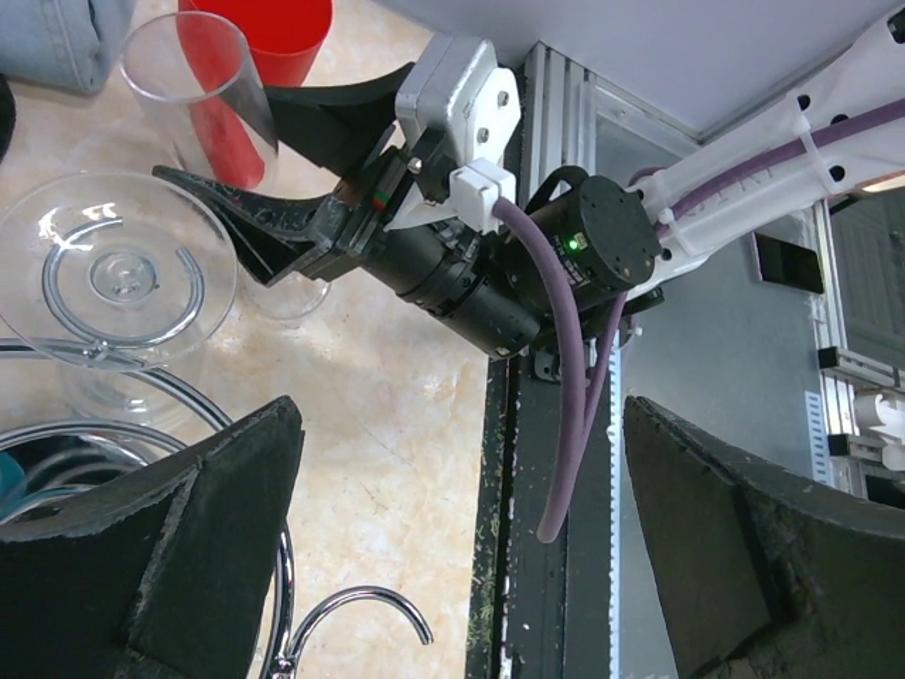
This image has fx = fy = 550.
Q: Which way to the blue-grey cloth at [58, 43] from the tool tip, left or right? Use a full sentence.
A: To reach the blue-grey cloth at [58, 43], the hand has to go left.
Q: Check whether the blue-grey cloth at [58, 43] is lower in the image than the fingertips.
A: No.
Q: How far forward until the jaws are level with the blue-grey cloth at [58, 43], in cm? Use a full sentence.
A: Measured along the approach axis, the fingertips are short of the blue-grey cloth at [58, 43] by 30.3 cm.
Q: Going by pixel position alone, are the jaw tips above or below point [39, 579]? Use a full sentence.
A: In the 2D image, the jaw tips are above point [39, 579].
